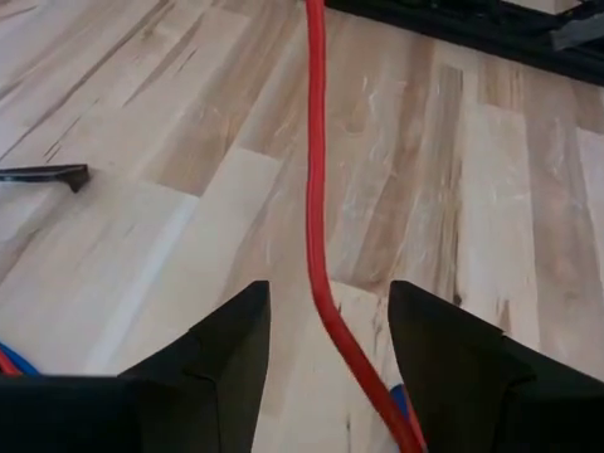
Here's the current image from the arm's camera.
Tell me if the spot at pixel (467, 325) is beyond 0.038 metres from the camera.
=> yes
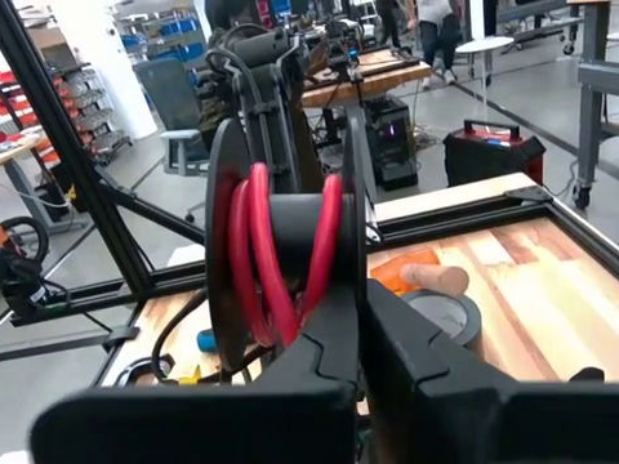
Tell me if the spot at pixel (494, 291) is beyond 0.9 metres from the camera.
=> no
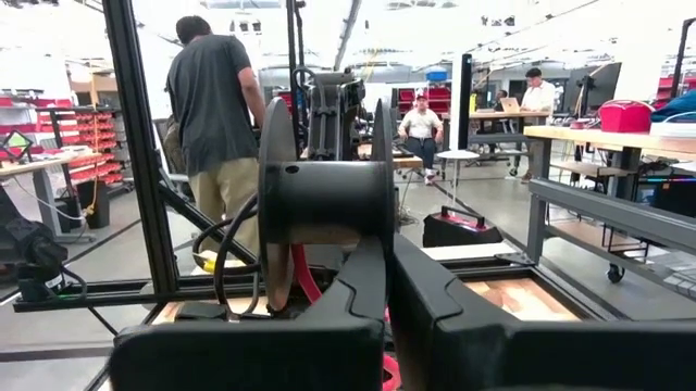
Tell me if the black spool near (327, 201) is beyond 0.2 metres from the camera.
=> no
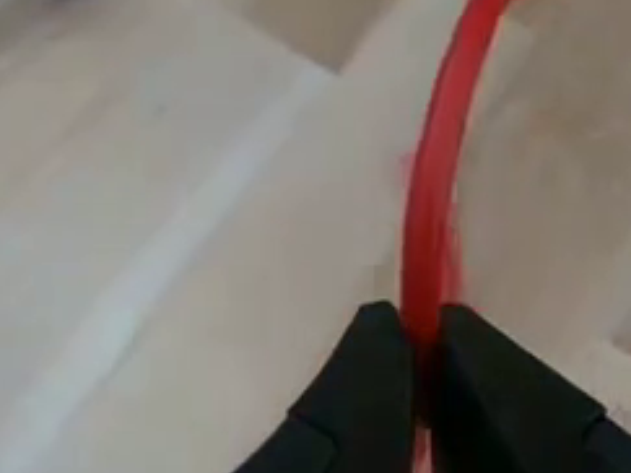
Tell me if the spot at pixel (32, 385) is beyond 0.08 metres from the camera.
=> yes
